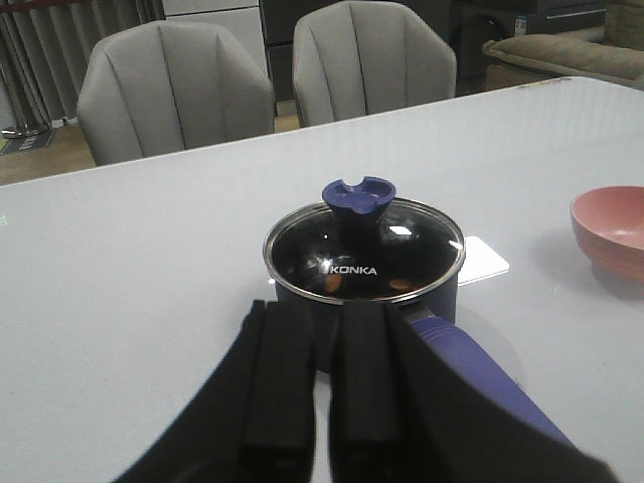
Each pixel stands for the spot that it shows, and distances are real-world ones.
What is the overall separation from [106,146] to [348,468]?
1.258 metres

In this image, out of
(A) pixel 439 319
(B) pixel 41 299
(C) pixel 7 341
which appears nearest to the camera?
(A) pixel 439 319

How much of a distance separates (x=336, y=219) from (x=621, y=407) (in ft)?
0.867

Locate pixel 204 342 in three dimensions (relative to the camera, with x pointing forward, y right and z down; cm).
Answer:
(46.0, -11.0, 11.5)

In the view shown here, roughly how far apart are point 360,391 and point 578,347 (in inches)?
15.50

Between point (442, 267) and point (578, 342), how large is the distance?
14.2 cm

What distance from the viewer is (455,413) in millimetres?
73

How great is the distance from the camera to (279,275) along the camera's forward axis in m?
0.392

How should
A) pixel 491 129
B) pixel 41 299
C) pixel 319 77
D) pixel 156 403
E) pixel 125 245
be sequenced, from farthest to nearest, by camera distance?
pixel 319 77, pixel 491 129, pixel 125 245, pixel 41 299, pixel 156 403

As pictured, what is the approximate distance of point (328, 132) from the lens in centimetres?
93.0

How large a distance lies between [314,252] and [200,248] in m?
0.238

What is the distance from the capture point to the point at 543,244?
0.546 m

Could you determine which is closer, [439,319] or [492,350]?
[439,319]

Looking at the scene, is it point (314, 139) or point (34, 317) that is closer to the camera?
point (34, 317)

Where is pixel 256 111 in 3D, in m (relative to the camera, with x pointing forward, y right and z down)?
(1.290, -0.175, -0.282)

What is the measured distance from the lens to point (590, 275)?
49.2cm

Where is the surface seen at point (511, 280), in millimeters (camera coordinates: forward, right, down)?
(496, 189, 61)

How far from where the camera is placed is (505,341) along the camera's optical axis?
0.426 metres

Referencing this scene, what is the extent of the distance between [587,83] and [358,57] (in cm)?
60.1

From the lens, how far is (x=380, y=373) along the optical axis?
3.57 inches

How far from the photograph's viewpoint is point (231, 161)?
33.14 inches

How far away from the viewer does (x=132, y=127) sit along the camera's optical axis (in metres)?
1.261

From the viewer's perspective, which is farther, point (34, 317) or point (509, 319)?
point (34, 317)
